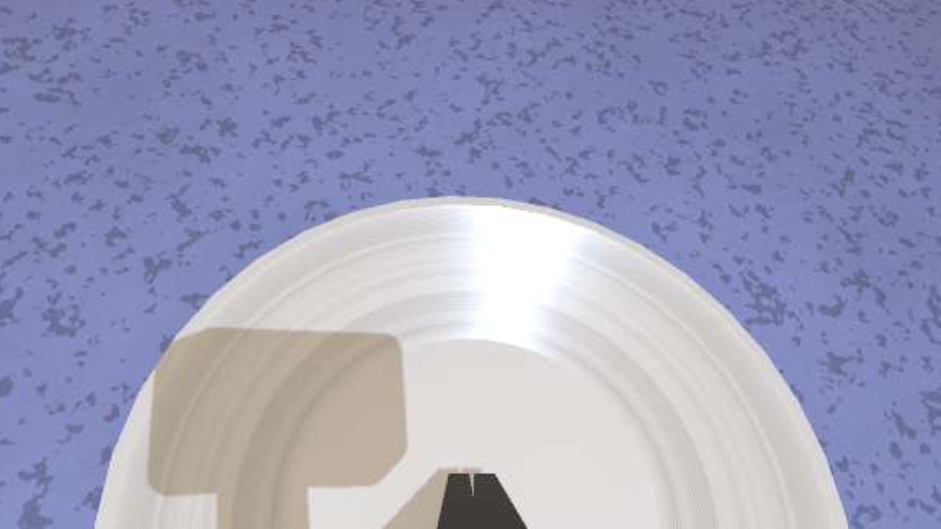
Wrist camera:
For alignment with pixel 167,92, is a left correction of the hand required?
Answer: yes
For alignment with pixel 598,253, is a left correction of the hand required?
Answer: no
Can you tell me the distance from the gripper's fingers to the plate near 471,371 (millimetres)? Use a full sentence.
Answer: The separation between the fingertips and the plate near 471,371 measures 36 millimetres.
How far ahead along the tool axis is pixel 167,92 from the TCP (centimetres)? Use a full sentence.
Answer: The approach depth from the fingertips to pixel 167,92 is about 8.0 centimetres.
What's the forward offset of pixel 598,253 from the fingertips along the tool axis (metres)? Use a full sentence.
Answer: The forward distance from the fingertips along the tool axis to pixel 598,253 is 0.032 metres.
